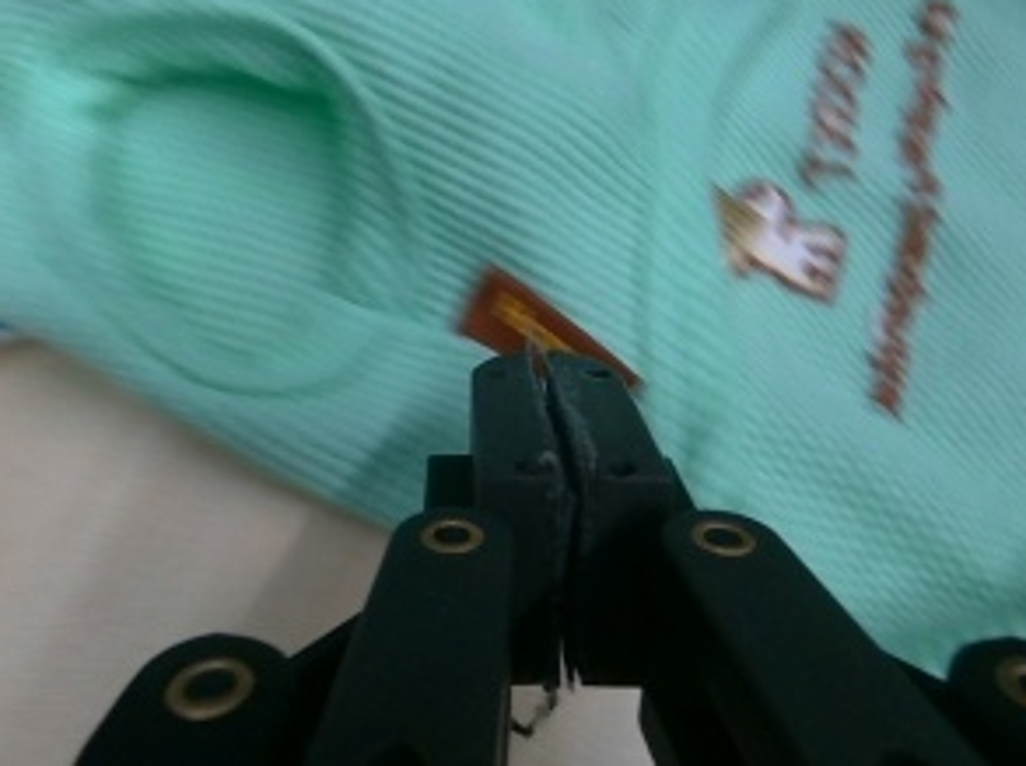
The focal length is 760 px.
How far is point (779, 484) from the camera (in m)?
0.112
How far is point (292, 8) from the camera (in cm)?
11.6
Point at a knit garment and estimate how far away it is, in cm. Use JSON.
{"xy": [831, 166], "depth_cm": 15.2}
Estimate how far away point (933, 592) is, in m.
0.109
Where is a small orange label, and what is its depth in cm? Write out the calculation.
Position in the image: (513, 320)
Opposite edges: (473, 297), (639, 380)
Size in the image = sqrt((639 - 473)^2 + (380 - 297)^2) = 186 px
Actual size: about 2.8 cm
Depth = focal length * actual size / size in the image = 760 * 2.8 / 186 = 11.4 cm
